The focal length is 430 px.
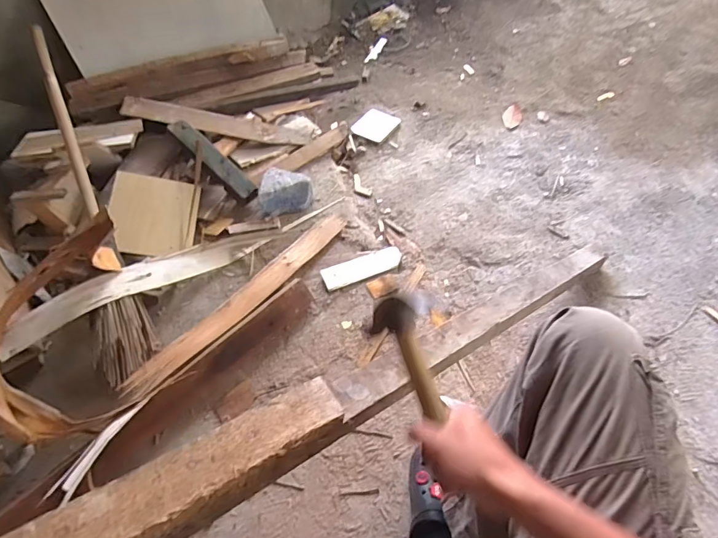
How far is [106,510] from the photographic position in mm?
398

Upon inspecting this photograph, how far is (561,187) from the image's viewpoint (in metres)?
1.240

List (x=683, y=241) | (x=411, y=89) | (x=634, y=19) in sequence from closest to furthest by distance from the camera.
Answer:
(x=683, y=241)
(x=411, y=89)
(x=634, y=19)

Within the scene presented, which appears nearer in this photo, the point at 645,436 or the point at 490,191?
the point at 645,436

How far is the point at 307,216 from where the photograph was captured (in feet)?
3.754

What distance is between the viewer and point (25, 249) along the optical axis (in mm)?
1086

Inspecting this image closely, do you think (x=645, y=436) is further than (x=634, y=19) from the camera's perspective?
No

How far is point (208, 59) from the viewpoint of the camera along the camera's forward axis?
1.376 meters

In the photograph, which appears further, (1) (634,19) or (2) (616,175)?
(1) (634,19)

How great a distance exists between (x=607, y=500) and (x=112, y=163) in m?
1.248

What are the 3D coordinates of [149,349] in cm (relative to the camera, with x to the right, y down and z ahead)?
(-43.6, 16.7, 89.7)

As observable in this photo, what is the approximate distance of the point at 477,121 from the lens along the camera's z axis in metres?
1.417

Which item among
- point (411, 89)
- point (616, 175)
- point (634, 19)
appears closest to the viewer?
point (616, 175)

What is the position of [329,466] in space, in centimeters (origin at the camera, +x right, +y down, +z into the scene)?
(-5.5, 36.2, 79.2)

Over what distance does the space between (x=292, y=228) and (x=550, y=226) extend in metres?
0.682

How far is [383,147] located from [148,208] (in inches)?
27.98

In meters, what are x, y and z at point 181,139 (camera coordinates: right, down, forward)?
(-0.479, -0.349, 1.166)

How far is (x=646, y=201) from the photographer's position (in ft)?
3.871

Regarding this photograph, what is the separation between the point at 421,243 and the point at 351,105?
65.8cm

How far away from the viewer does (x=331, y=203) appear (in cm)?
117.0

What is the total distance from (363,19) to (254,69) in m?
0.654

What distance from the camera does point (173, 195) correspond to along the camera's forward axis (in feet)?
3.656

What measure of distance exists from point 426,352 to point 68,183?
0.960 metres
